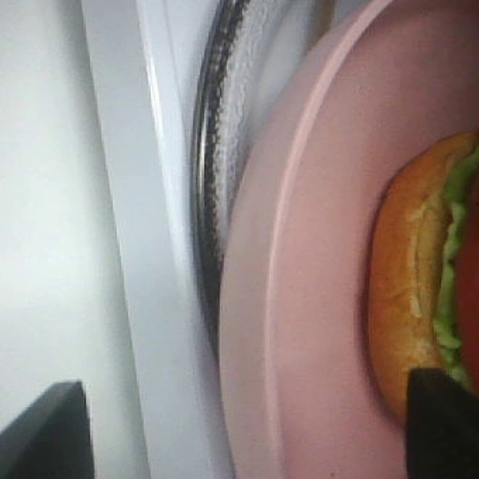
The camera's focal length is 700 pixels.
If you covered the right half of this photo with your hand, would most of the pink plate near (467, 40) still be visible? no
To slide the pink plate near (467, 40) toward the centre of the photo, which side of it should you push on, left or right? right
